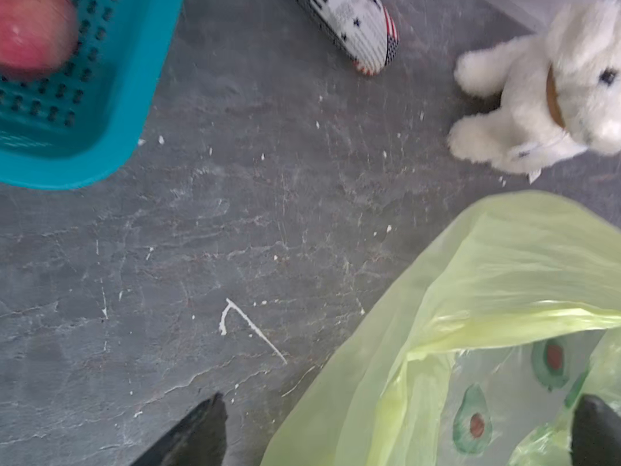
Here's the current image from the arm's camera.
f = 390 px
the surface at (295, 267) z-depth	34 centimetres
the surface at (62, 239)–the surface at (270, 183) distance	14 centimetres
camera-to-surface at (319, 299) distance	35 centimetres
the surface at (349, 243) / the surface at (86, 271) distance	19 centimetres
closest to lens, the surface at (86, 271) or the surface at (349, 243)	The surface at (86, 271)
